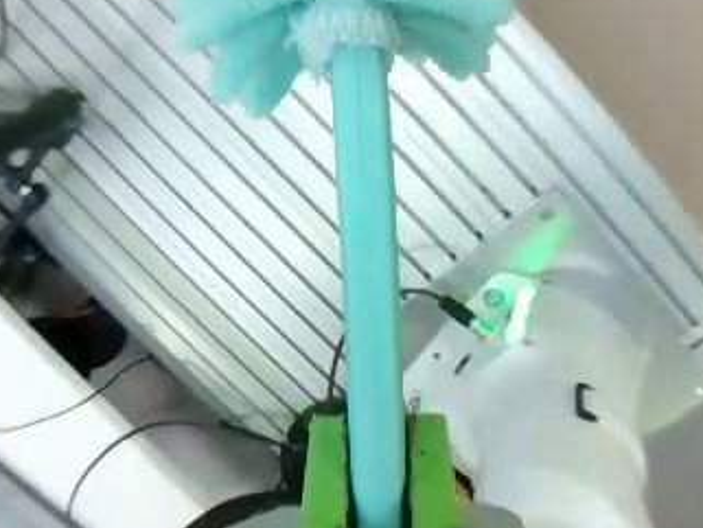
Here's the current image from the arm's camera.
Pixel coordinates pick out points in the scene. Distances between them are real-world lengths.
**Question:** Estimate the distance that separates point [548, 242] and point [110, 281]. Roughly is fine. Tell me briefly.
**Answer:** About 42 cm apart.

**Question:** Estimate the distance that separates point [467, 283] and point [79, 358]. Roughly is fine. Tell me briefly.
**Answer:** About 42 cm apart.

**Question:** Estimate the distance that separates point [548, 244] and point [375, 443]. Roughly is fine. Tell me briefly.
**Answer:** About 52 cm apart.

